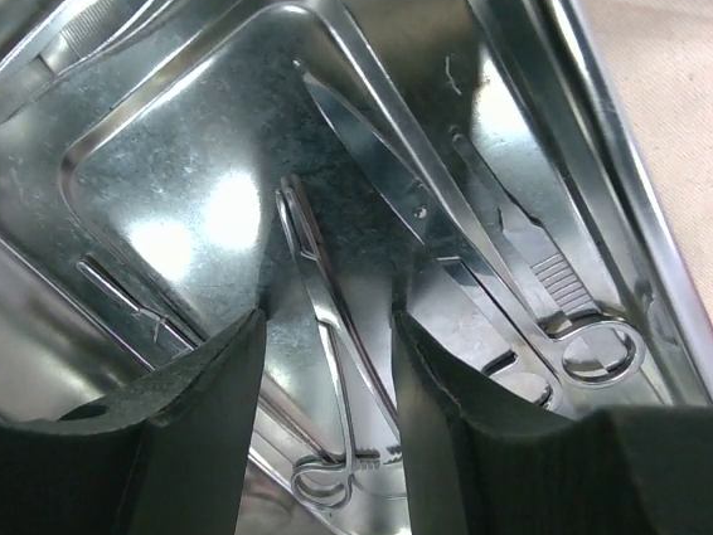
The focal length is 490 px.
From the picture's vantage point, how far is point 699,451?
0.106 feet

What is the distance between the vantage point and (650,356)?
0.15 meters

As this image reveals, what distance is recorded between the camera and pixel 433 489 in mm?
83

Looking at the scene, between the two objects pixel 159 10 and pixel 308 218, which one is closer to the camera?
pixel 159 10

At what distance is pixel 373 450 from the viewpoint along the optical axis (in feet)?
0.60

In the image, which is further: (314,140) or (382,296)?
(382,296)

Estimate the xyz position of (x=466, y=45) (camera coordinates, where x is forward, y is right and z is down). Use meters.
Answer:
(0.108, 0.024, -0.049)

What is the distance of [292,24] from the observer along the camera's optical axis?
10.8 cm

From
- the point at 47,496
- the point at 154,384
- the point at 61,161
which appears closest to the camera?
the point at 47,496

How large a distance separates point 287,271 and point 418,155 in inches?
1.97

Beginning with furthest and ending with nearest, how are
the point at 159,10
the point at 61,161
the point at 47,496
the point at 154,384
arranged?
the point at 61,161 > the point at 159,10 > the point at 154,384 > the point at 47,496

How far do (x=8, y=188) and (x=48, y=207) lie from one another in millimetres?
12

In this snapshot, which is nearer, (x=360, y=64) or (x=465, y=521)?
(x=465, y=521)

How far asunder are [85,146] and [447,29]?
9.7cm

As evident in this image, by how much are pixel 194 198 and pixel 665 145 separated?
0.12 meters

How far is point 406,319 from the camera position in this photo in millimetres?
136

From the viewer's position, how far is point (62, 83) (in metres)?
0.12

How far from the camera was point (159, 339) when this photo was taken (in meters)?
0.16

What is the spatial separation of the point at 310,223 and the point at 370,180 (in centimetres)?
2.1

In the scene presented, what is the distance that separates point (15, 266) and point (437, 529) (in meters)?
0.14

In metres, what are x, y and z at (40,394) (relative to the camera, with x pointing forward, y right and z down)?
(0.139, -0.091, 0.037)

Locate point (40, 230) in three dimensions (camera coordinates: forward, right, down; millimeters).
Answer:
(141, -93, -11)

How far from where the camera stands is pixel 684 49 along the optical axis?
0.11 metres
